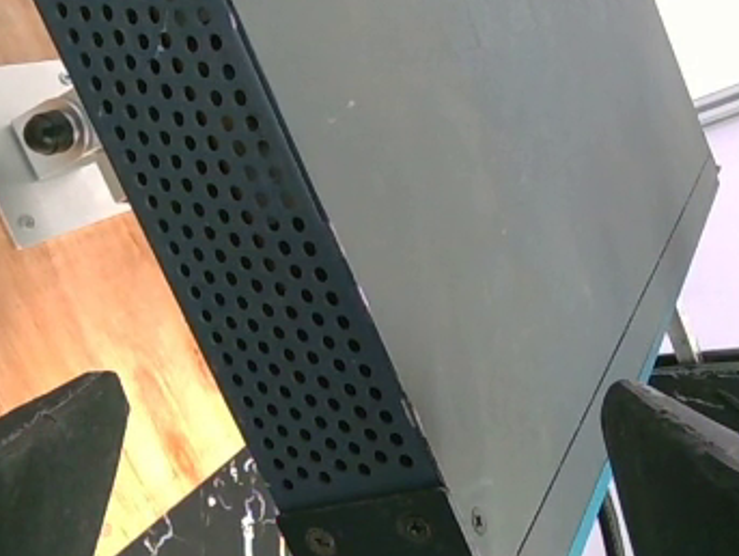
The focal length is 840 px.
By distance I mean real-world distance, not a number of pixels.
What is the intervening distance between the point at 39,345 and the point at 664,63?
380mm

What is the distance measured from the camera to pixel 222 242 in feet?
0.533

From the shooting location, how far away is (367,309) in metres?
0.154

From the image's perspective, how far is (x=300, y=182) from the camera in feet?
0.493

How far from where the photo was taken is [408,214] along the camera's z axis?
17.6 cm

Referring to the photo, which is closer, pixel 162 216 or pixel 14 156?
pixel 162 216

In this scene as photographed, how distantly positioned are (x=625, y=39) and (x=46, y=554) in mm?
375

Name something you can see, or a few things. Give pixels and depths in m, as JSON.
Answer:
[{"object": "connector", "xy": [48, 143], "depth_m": 0.440}]

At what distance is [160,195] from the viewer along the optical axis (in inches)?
6.51

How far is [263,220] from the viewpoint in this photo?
0.157 meters

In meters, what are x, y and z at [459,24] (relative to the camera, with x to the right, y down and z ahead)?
(0.025, -0.069, 0.231)

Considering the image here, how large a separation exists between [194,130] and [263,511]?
0.464 meters

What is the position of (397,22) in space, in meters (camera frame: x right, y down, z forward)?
(0.007, -0.060, 0.198)

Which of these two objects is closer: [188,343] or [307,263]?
[307,263]

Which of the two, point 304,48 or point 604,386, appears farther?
point 604,386

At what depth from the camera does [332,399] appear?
0.165 m

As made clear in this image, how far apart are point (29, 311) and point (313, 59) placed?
33.6 cm

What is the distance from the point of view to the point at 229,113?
0.152 metres
